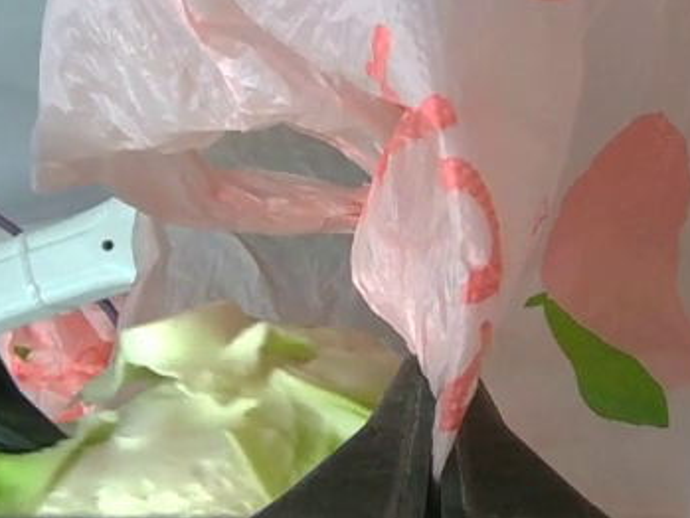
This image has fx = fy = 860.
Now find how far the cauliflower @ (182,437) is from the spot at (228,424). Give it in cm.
1.1 centimeters.

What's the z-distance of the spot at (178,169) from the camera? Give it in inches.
9.1 inches.

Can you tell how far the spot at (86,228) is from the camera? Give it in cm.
53.3 centimeters.

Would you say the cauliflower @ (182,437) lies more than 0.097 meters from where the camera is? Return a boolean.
True

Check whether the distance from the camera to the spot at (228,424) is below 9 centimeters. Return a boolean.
False

